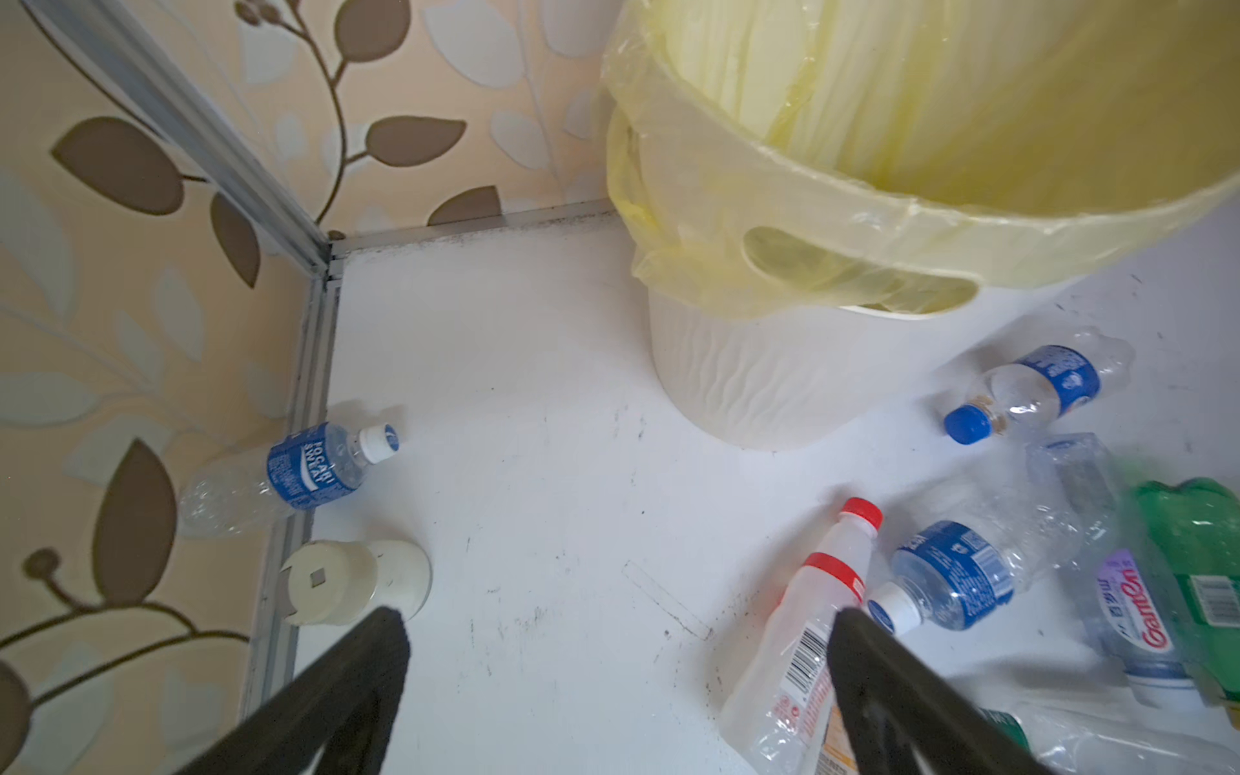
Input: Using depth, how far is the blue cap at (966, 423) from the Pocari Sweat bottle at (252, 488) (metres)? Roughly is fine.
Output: 0.64
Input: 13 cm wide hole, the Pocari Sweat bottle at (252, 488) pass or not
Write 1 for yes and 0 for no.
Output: 1
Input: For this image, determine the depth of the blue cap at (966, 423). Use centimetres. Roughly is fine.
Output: 38
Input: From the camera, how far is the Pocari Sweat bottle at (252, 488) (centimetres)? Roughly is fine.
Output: 39
